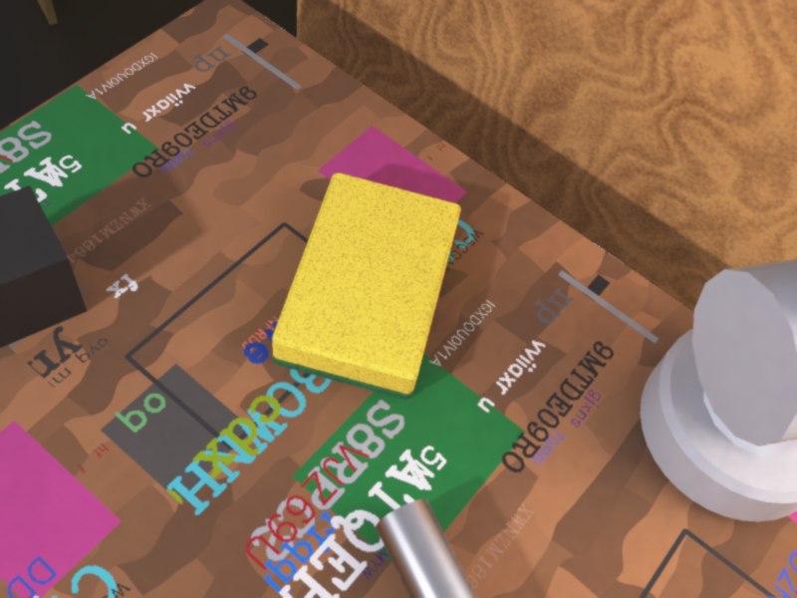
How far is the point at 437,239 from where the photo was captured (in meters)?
0.476

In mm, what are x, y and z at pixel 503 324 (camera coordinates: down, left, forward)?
(14, -57, 483)

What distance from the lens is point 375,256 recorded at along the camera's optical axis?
0.465 m

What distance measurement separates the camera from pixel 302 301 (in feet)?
1.464

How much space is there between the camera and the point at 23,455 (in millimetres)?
415

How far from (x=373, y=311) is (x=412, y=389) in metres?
0.044

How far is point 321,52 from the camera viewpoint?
28.34 inches

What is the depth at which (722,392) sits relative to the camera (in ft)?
1.287

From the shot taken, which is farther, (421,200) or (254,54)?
(254,54)

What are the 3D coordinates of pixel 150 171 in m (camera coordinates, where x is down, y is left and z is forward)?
(-0.073, 0.141, 0.510)

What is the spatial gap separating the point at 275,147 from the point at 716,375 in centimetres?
28.2

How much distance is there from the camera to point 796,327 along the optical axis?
341 millimetres

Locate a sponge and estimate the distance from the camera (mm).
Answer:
(367,286), 455 mm

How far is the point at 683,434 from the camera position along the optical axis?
42.1cm

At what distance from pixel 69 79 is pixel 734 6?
1.473m

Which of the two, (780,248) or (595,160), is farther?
(595,160)

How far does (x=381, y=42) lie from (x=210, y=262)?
10.44 inches

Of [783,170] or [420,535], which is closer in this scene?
[420,535]
